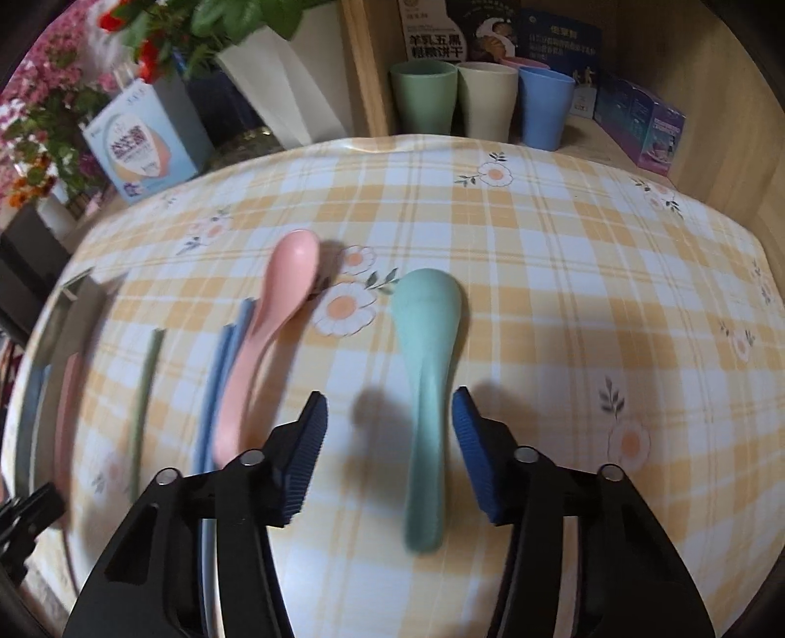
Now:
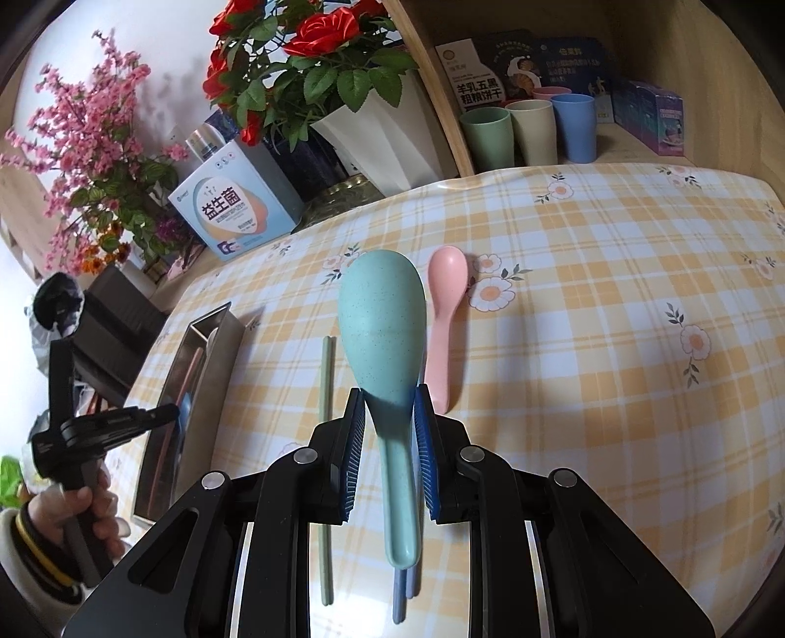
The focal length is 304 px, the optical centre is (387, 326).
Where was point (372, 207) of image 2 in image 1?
[265, 161]
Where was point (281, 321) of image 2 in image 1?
[134, 295]
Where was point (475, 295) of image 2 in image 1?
[321, 307]
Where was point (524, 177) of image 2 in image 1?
[451, 149]
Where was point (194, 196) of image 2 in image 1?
[105, 133]
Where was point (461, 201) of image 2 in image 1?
[358, 167]
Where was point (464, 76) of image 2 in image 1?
[421, 26]
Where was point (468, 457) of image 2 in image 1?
on the gripper
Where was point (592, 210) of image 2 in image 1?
[531, 210]
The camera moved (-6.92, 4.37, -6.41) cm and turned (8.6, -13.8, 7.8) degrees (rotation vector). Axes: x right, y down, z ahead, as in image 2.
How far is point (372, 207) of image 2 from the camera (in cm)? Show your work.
In image 1: (265, 161)
Lens distortion: too large to triangulate
Estimated depth ≈ 42.3 cm
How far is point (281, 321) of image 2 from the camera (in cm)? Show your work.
In image 1: (134, 295)
Lens distortion: too large to triangulate
Estimated depth ≈ 34.4 cm
